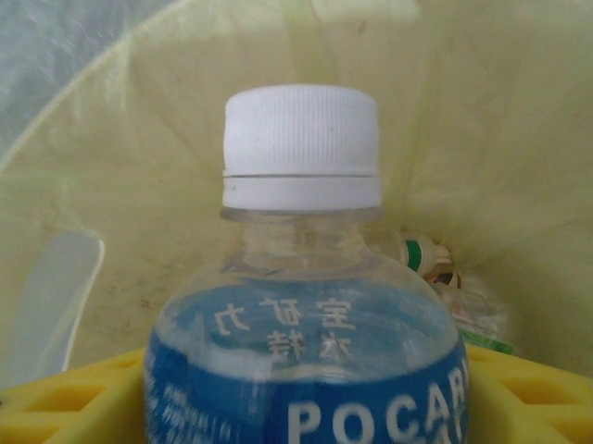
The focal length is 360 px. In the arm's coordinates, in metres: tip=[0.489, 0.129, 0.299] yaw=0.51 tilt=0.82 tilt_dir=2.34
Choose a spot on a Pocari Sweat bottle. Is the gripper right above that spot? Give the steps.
Pocari Sweat bottle: pixel (308, 338)
Spot straight below the gripper: (301, 359)
Gap right in the picture: about 0.012 m
Gap up in the picture: about 0.003 m
Picture right, in the arm's axes = (cos(yaw), sin(yaw)) = (cos(0.51), sin(0.51)) = (0.873, 0.488)
Picture up, in the arm's axes = (-sin(yaw), cos(yaw)) = (-0.488, 0.873)
Move = gap right * picture right + gap up * picture up = 0.012 * (0.873, 0.488) + 0.003 * (-0.488, 0.873) = (0.009, 0.008) m
New position = tip + move = (0.489, 0.129) + (0.009, 0.008) = (0.498, 0.137) m
Length of the move = sqrt(0.009^2 + 0.008^2) = 0.012 m
Lined up (within 0.02 m)? 0.012 < 0.02, so yes
